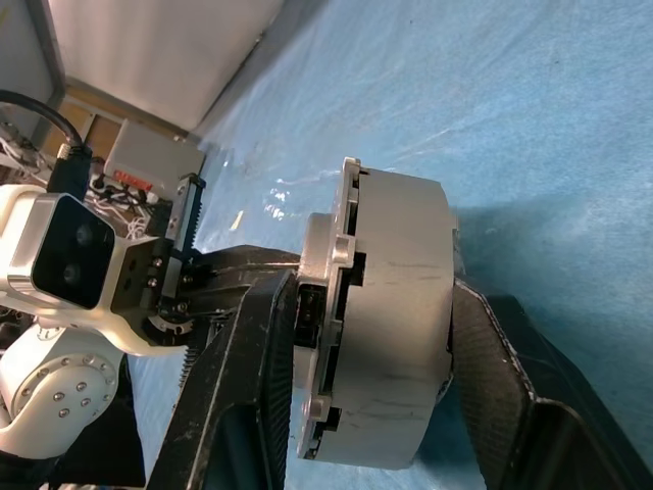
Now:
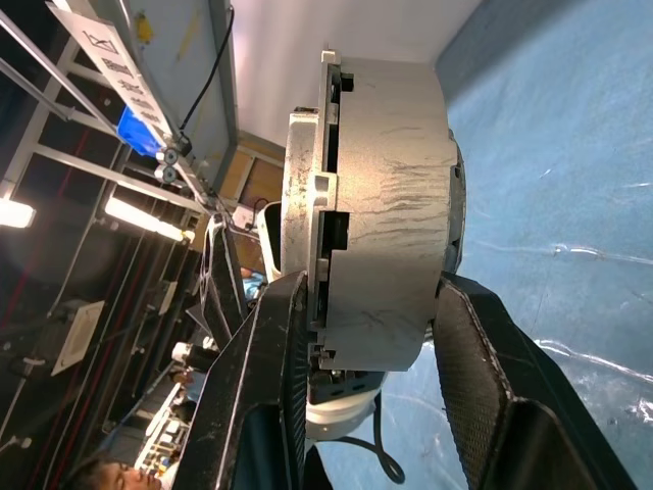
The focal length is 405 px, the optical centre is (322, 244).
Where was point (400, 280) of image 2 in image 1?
moved
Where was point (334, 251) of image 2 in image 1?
moved
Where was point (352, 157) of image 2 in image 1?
moved
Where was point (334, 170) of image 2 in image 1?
moved
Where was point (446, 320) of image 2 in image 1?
on the gripper
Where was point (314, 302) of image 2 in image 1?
on the gripper
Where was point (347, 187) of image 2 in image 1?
moved
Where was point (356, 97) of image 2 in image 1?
moved
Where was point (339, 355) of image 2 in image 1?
on the gripper
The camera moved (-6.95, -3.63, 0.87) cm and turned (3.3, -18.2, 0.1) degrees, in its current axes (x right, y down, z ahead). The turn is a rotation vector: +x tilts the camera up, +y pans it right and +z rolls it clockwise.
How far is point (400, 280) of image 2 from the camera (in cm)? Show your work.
In image 1: it moved, so can't triangulate
Depth by eye: about 9.0 cm
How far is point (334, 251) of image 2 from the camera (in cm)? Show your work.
In image 1: it moved, so can't triangulate
Depth by eye: about 8.9 cm
